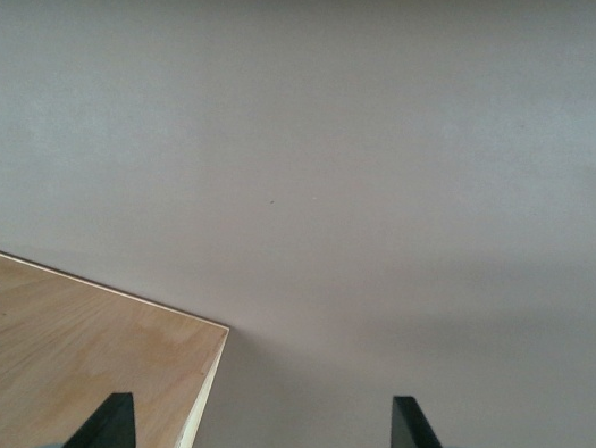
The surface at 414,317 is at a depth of 0.577m.
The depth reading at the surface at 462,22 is 0.522m.
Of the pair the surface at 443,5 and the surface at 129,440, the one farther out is the surface at 443,5.
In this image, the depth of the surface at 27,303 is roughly 0.502m.
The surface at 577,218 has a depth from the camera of 0.554m.
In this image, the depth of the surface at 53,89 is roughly 0.554m.
